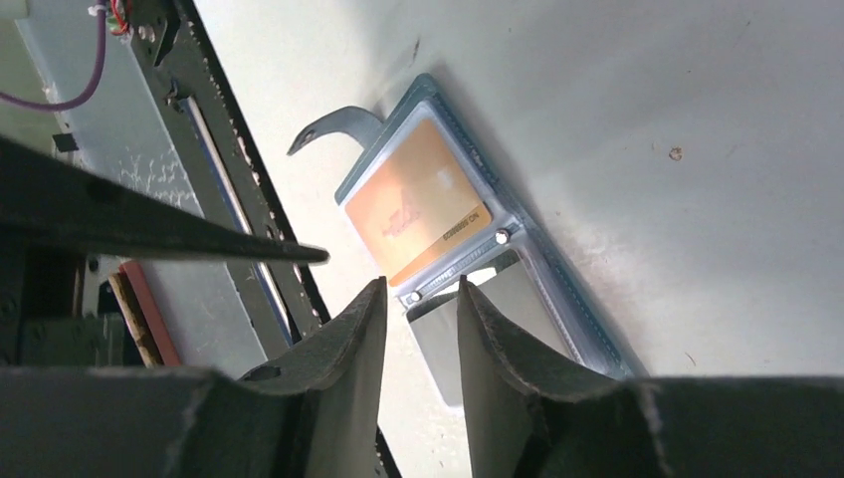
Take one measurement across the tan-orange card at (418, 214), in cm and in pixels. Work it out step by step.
Physical size ≈ 5.3 cm
Edges: (385, 162), (443, 253)
Apparent size = sqrt((443 - 385)^2 + (253 - 162)^2) = 108 px
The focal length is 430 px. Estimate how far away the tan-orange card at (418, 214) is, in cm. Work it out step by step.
Distance = focal length * physical size / apparent size = 430 * 5.3 / 108 = 21.1 cm
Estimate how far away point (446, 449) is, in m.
0.27
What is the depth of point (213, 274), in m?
0.44
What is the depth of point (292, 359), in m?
0.08
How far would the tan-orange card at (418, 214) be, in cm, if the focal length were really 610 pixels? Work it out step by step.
Distance = focal length * physical size / apparent size = 610 * 5.3 / 108 = 29.9 cm
